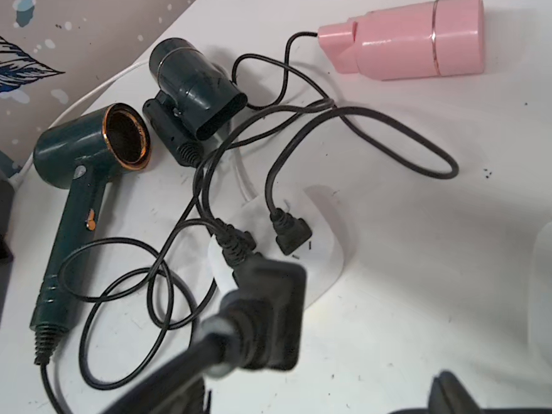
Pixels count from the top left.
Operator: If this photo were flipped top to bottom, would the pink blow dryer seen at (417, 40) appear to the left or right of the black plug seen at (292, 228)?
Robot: right
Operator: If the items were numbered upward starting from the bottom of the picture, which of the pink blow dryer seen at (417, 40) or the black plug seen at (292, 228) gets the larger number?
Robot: the pink blow dryer
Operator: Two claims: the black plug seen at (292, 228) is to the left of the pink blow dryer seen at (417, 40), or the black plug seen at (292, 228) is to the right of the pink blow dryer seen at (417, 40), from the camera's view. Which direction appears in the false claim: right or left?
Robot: right
